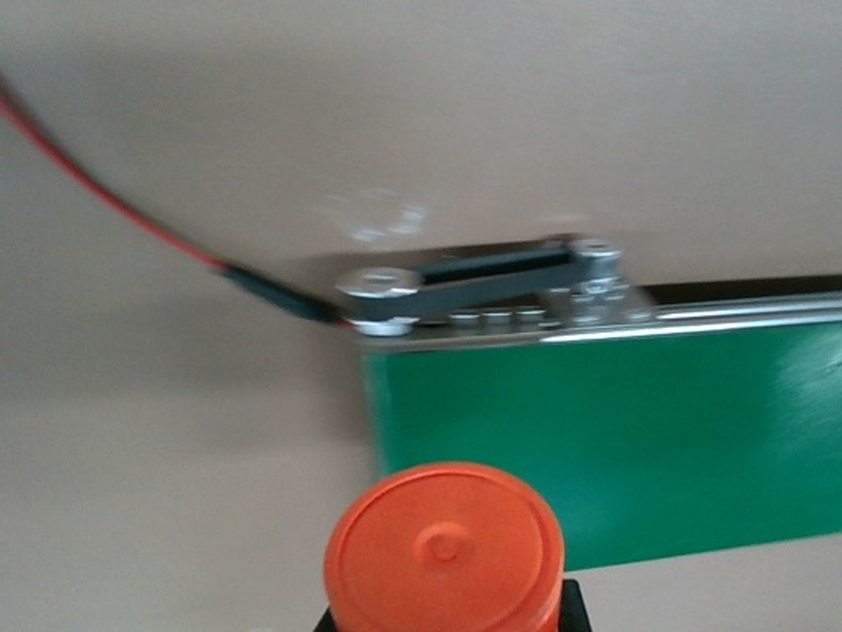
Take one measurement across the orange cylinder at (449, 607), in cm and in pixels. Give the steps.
Real size ~ 4.2 cm
Edges: (331, 607), (558, 607)
Apparent size = 558 - 331 = 227 px
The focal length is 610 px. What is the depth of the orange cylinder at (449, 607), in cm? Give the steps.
Distance from the camera = focal length * real size / apparent size = 610 * 4.2 / 227 = 11.3 cm
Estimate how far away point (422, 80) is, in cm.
26.1
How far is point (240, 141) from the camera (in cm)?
26.1
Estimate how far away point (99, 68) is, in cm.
23.8
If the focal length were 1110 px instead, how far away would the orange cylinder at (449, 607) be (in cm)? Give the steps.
Distance from the camera = focal length * real size / apparent size = 1110 * 4.2 / 227 = 20.5 cm
